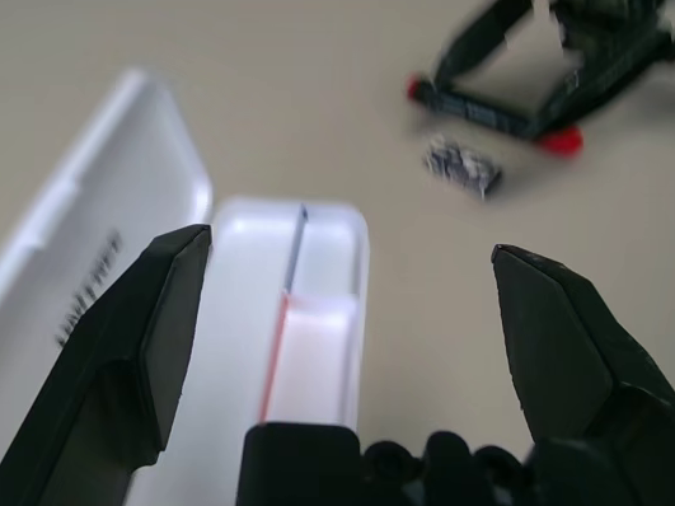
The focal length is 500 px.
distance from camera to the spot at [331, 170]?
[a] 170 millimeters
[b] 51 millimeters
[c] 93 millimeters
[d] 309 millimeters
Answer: [d]
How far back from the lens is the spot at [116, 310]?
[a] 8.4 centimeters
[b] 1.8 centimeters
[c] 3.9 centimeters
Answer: [a]
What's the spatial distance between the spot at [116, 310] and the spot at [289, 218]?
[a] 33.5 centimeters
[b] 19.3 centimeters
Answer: [b]
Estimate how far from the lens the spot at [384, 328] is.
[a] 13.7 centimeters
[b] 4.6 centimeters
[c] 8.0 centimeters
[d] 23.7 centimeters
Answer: [d]
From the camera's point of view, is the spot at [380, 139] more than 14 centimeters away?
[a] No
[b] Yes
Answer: [b]
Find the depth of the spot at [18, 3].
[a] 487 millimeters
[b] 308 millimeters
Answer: [a]
